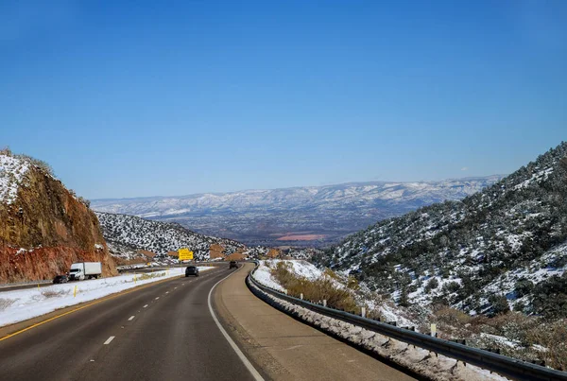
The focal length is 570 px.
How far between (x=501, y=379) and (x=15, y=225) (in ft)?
174

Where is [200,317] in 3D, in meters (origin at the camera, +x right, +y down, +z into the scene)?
(-3.11, 4.77, 21.48)

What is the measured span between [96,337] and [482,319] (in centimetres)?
1915

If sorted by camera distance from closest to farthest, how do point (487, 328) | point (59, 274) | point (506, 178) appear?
1. point (487, 328)
2. point (59, 274)
3. point (506, 178)

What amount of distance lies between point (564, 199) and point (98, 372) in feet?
155

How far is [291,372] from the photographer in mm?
10562

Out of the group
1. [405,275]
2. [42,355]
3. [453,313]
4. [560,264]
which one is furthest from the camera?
[405,275]

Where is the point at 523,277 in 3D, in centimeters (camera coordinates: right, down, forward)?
(1511, 548, 3600)

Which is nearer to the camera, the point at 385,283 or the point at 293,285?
the point at 293,285

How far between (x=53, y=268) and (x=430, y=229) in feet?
133

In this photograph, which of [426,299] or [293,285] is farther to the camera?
[426,299]

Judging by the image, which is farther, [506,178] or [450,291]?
[506,178]

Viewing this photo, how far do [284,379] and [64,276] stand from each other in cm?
4792

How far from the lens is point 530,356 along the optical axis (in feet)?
35.2

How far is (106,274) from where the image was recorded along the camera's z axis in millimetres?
69438

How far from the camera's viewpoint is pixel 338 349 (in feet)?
42.8

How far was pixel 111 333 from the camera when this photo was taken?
54.6 ft

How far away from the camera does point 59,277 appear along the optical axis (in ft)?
173

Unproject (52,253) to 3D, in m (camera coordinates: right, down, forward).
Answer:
(-23.62, 6.47, 58.34)

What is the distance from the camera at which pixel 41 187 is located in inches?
2362

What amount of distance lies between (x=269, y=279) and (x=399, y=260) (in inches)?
526

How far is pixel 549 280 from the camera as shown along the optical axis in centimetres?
3281

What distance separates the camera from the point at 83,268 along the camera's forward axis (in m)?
57.5
